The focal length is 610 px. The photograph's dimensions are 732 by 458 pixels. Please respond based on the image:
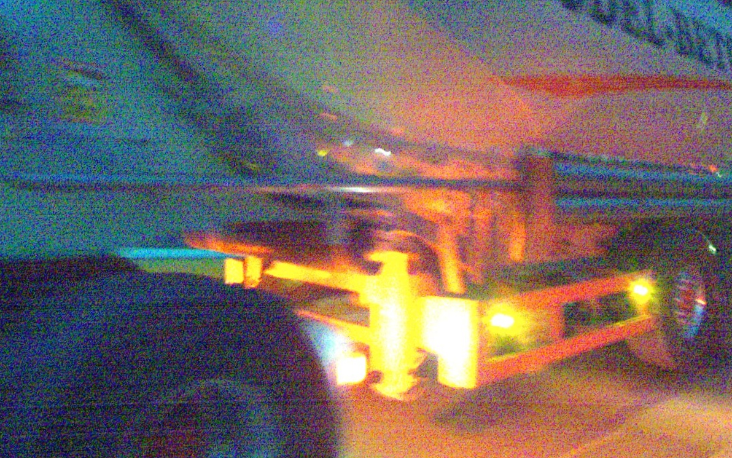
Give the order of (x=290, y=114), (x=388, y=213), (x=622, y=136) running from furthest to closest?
(x=622, y=136) > (x=388, y=213) > (x=290, y=114)

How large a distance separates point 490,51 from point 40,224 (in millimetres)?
2325

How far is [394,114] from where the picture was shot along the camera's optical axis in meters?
3.24

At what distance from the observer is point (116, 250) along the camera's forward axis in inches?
106

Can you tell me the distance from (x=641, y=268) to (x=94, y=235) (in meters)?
3.60

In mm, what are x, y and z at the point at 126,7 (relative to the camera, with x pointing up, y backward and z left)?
(984, -2761, 1106)

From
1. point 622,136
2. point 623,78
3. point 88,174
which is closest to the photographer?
point 88,174

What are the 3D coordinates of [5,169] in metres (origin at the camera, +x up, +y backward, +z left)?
(0.25, -2.64, 1.57)

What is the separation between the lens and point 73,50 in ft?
8.60

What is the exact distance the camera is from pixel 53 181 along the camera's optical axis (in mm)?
2619

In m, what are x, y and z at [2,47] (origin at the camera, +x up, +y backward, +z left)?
(0.75, -2.56, 1.55)

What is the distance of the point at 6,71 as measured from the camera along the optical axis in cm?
262

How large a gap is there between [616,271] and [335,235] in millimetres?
2461

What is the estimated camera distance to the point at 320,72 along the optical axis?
3081mm

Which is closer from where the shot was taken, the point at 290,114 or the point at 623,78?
the point at 290,114

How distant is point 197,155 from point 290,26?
751 millimetres

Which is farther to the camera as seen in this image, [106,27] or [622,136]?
[622,136]

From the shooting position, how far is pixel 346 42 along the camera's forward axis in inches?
114

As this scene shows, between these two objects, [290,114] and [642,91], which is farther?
[642,91]

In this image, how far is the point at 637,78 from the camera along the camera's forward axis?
4.27 meters

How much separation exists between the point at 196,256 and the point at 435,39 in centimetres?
204

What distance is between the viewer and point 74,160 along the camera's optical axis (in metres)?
2.64

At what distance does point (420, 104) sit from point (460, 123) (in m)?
0.32
